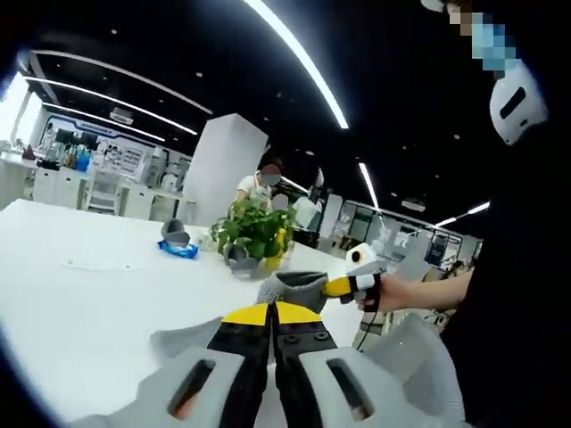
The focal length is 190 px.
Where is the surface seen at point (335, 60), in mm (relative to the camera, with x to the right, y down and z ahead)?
(654, -1809, 1540)

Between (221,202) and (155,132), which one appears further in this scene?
(155,132)

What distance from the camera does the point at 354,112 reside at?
2405 mm

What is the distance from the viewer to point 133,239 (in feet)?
2.03

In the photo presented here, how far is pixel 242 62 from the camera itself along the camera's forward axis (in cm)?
199.7

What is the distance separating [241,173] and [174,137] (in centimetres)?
320.0

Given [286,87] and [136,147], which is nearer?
[286,87]

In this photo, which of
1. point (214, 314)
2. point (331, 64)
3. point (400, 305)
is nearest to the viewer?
point (400, 305)

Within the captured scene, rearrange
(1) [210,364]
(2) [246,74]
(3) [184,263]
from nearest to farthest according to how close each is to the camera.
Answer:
(1) [210,364] < (3) [184,263] < (2) [246,74]

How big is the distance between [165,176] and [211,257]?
3.19m

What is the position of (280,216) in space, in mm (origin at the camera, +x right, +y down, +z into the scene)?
(10, -4, 840)

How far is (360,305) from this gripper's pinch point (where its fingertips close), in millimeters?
270

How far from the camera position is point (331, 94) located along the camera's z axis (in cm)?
184.6

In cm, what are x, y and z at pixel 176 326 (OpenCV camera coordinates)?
(-21.3, 22.8, 30.2)

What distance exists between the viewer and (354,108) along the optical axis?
230.1cm

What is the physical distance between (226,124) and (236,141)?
43.1 centimetres

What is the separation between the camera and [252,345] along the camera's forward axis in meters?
0.07

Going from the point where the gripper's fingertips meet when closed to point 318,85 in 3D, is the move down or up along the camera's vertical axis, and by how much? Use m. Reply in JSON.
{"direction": "up", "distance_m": 1.558}

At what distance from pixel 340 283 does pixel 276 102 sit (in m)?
3.32

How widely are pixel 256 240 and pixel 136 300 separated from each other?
0.52 meters

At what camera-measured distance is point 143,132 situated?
14.113 feet

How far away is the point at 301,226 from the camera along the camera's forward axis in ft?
6.83

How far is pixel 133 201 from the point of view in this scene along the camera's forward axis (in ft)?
6.84

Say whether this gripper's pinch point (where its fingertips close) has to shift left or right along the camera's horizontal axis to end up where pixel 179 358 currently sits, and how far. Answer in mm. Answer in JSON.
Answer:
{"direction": "left", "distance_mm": 32}

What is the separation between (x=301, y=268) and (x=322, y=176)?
138.9 cm

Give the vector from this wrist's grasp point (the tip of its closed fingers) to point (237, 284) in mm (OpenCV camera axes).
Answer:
(-139, 186, 495)

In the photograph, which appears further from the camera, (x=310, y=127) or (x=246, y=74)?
(x=310, y=127)
